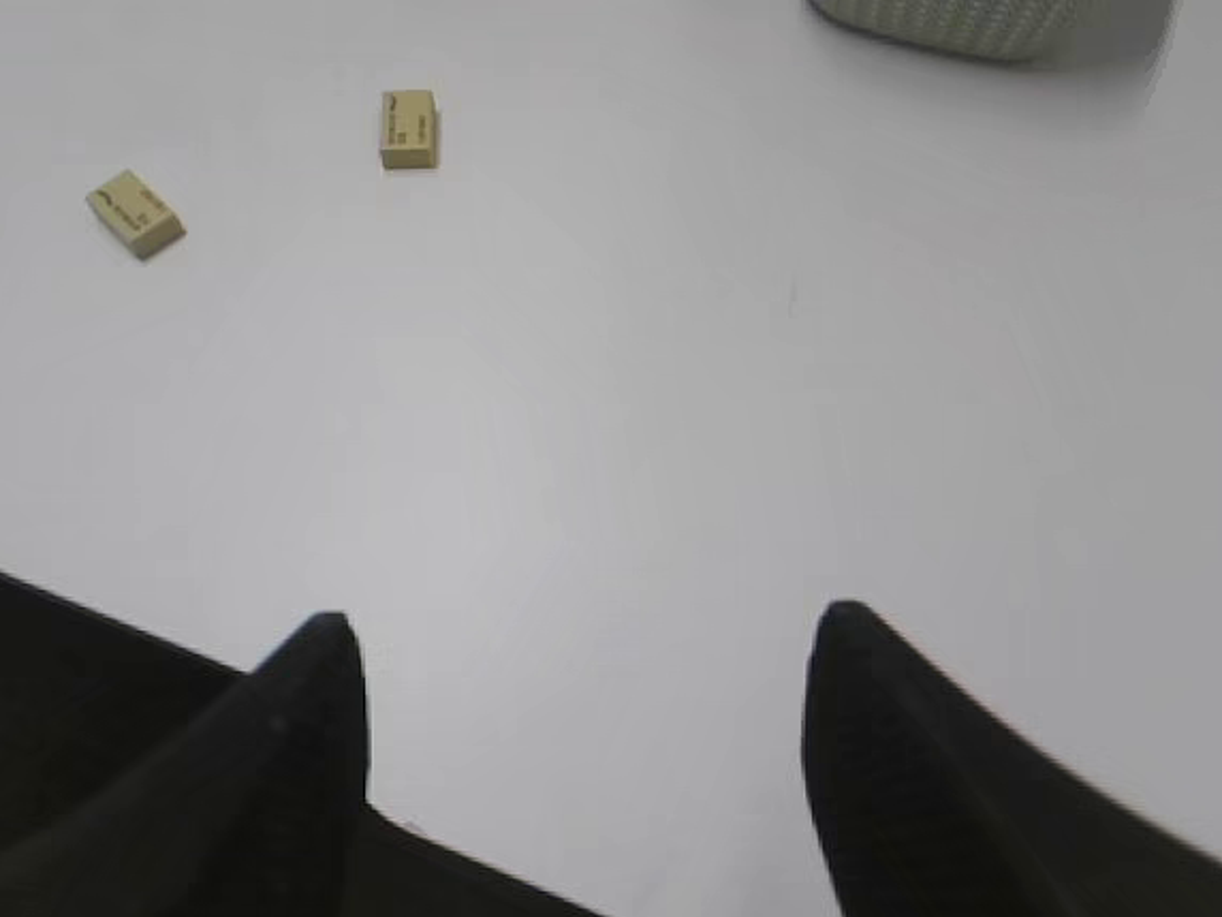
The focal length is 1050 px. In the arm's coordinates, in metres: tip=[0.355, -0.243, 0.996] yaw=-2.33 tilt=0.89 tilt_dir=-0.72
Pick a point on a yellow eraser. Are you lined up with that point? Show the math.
Yellow eraser: at (124, 206)
Going straight down, the gripper lands at: (610, 872)
Offset right in the picture: about -0.183 m
Offset up in the picture: about 0.242 m
Picture right, in the arm's axes = (cos(yaw), sin(yaw)) = (cos(-2.33), sin(-2.33)) = (-0.688, -0.725)
Picture up, in the arm's axes = (-sin(yaw), cos(yaw)) = (0.725, -0.688)
Move = offset right * picture right + offset up * picture up = -0.183 * (-0.688, -0.725) + 0.242 * (0.725, -0.688) = (0.301, -0.034) m
New position = tip + move = (0.355, -0.243) + (0.301, -0.034) = (0.656, -0.277) m
Distance to move = sqrt(0.301^2 + (-0.034)^2) = 0.303 m
Lined up (within 0.02 m)? 0.303 >= 0.02, so no
